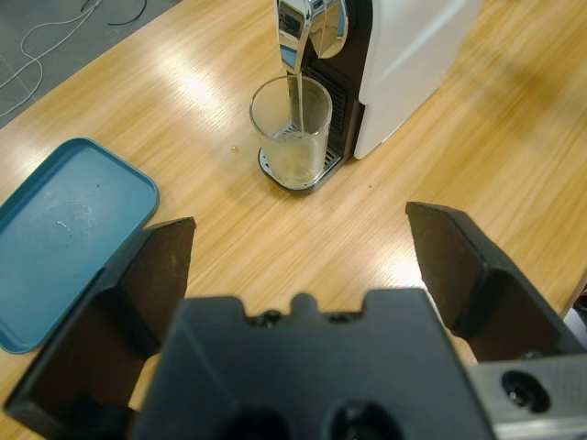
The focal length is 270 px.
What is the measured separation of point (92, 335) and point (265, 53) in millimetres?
450

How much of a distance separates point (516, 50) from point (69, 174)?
0.651 metres

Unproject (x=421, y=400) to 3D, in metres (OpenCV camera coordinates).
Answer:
(0.018, 0.024, 0.041)

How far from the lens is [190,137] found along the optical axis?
1.189 ft

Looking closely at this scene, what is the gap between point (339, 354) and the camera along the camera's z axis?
47mm

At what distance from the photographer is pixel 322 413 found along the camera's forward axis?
0.130 feet

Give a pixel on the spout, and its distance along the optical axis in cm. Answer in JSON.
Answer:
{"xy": [296, 32], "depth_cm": 18.6}

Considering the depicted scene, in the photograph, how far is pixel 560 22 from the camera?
0.411m

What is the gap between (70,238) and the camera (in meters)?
0.322

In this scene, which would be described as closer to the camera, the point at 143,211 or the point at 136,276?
the point at 136,276

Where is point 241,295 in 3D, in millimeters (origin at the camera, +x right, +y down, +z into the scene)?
(-64, 64, 299)

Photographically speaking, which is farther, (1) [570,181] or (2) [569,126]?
(2) [569,126]

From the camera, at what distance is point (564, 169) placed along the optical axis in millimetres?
331

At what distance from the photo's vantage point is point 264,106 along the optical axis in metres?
0.266

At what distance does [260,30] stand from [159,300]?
47.4cm

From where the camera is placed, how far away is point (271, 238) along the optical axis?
318 millimetres

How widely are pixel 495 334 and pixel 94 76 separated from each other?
0.552 metres

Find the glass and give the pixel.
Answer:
(292, 134)

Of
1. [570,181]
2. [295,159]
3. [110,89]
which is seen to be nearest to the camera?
[295,159]
